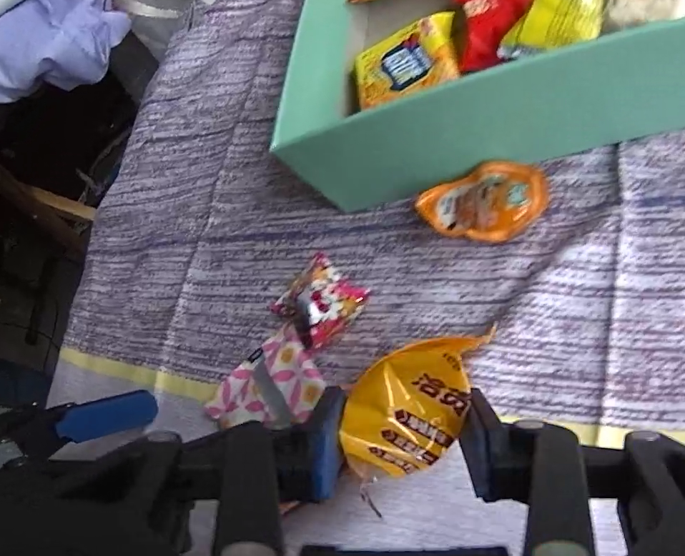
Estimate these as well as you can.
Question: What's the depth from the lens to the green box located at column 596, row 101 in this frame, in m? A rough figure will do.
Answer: 0.17 m

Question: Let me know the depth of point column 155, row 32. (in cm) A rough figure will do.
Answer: 56 cm

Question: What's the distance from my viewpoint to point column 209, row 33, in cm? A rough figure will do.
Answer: 44 cm

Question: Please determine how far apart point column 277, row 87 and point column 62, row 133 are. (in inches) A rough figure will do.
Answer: 35 in

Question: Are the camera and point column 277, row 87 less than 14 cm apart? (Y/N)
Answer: N

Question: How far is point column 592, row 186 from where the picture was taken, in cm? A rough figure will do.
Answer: 19 cm

